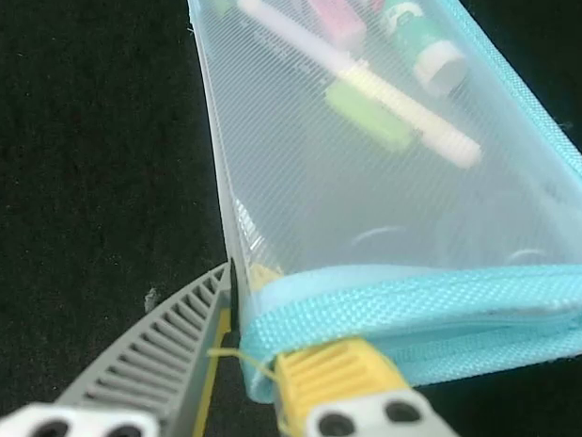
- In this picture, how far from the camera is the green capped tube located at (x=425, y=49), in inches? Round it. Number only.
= 8
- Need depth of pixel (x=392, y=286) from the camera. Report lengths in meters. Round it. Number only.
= 0.10
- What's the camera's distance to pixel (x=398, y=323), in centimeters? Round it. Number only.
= 10
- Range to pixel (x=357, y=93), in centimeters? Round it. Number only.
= 20
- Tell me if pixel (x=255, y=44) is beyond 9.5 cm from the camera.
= yep
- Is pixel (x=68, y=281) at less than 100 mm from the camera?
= nope
